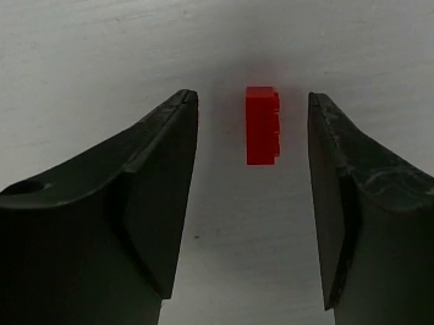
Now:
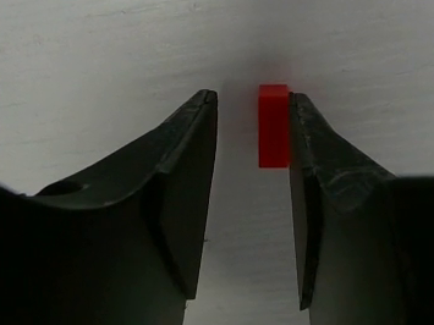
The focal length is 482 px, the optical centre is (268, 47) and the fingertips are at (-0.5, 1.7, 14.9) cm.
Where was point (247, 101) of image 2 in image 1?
[235, 102]
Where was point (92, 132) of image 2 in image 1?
[86, 135]
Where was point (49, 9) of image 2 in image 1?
[45, 17]
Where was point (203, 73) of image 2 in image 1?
[192, 76]
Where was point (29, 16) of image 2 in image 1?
[27, 24]
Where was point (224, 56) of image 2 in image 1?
[212, 60]
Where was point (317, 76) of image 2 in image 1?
[301, 78]
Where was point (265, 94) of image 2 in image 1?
[252, 95]
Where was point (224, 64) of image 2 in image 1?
[212, 67]
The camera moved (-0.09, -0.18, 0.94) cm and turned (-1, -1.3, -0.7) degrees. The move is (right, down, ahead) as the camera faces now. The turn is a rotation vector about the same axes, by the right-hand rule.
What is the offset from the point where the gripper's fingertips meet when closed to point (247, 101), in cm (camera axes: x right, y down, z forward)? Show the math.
Match in image 1: (235, 102)
Lens distortion: small
With the camera's turn undone = (235, 102) rotated by (1, 1.3, 0.7) degrees = (245, 93)
Shift in y = 93 - 101 = -8 px, too small to triangulate
Depth ≈ 16.6 cm
Right of the camera = (x - centre x) * depth / focal length = (247 - 268) * 16.6 / 482 = -0.7 cm
Down from the camera = (y - centre y) * depth / focal length = (101 - 47) * 16.6 / 482 = 1.9 cm
Offset = (right, down, depth) - fingertips = (-0.7, 1.9, 16.6) - (-0.5, 1.7, 14.9) = (-0.2, 0.2, 1.7) cm
Would closing now pinch that exact spot? maybe
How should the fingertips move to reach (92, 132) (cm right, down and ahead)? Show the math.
Match in image 1: (86, 135)
Lens distortion: small
With the camera's turn undone = (86, 135) rotated by (1, 1.3, 0.7) degrees = (98, 124)
Shift in y = 124 - 132 = -8 px, too small to triangulate
Depth ≈ 16.9 cm
Right of the camera = (x - centre x) * depth / focal length = (92 - 268) * 16.9 / 482 = -6.2 cm
Down from the camera = (y - centre y) * depth / focal length = (132 - 47) * 16.9 / 482 = 3.0 cm
Offset = (right, down, depth) - fingertips = (-6.2, 3.0, 16.9) - (-0.5, 1.7, 14.9) = (-5.7, 1.3, 2.0) cm
Would closing now pinch that exact spot? no
